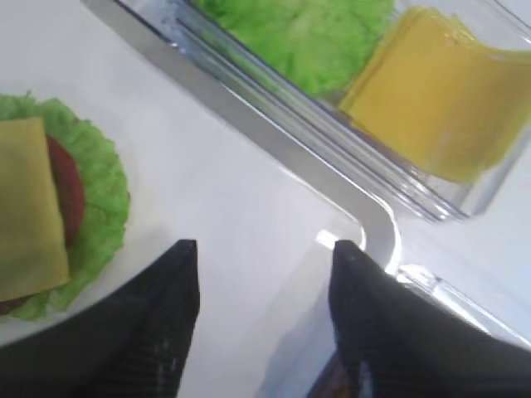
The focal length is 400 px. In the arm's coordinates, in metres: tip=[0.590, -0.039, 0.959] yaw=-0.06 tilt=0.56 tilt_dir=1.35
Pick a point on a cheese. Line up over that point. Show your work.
Cheese: at (34, 261)
Where the gripper would land: (244, 263)
Offset right in the picture ≈ -0.099 m
Offset up in the picture ≈ 0.001 m
Picture right, in the arm's axes = (cos(yaw), sin(yaw)) = (cos(-0.06), sin(-0.06)) = (0.998, -0.060)
Picture up, in the arm's axes = (-sin(yaw), cos(yaw)) = (0.060, 0.998)
Move = offset right × picture right + offset up × picture up = -0.099 × (0.998, -0.060) + 0.001 × (0.060, 0.998) = (-0.099, 0.007) m
Goal = tip + move = (0.590, -0.039) + (-0.099, 0.007) = (0.491, -0.032) m
Length of the move = √((-0.099)² + 0.007²) = 0.099 m
Lined up already (within 0.02 m)? 0.099 ≥ 0.02, so no
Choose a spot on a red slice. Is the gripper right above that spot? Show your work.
Red slice: at (69, 186)
Where the gripper would land: (244, 263)
Offset right in the picture ≈ -0.089 m
Offset up in the picture ≈ 0.038 m
Picture right, in the arm's axes = (cos(yaw), sin(yaw)) = (cos(-0.06), sin(-0.06)) = (0.998, -0.060)
Picture up, in the arm's axes = (-sin(yaw), cos(yaw)) = (0.060, 0.998)
Move = offset right × picture right + offset up × picture up = -0.089 × (0.998, -0.060) + 0.038 × (0.060, 0.998) = (-0.087, 0.043) m
Goal = tip + move = (0.590, -0.039) + (-0.087, 0.043) = (0.503, 0.004) m
Length of the move = √((-0.087)² + 0.043²) = 0.097 m
Lined up (within 0.02 m)? 0.097 ≥ 0.02, so no
